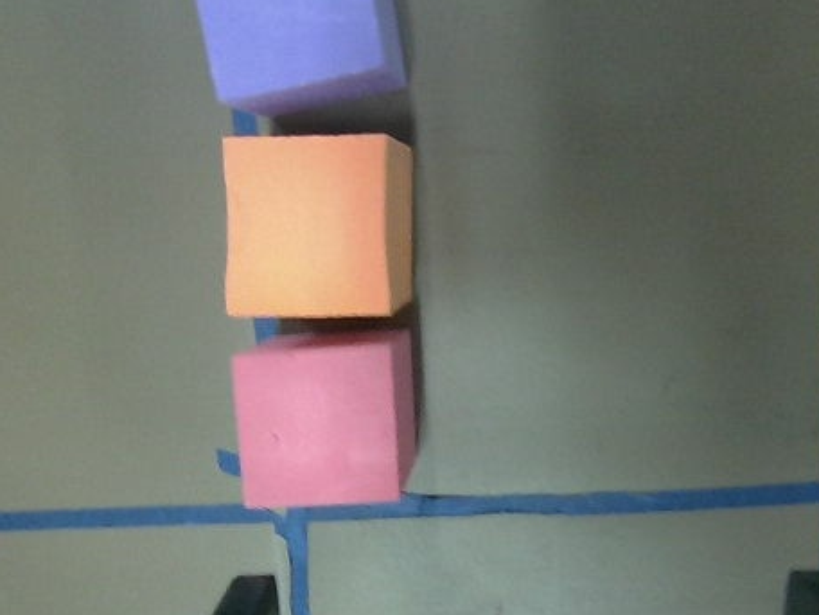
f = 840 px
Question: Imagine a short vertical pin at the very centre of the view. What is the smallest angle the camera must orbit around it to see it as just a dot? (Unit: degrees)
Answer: 10 deg.

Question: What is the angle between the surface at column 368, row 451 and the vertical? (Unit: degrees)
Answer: 86 deg.

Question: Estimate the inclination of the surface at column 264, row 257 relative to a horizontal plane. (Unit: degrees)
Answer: 1 deg.

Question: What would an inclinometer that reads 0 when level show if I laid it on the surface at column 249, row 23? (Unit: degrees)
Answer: 0 deg.

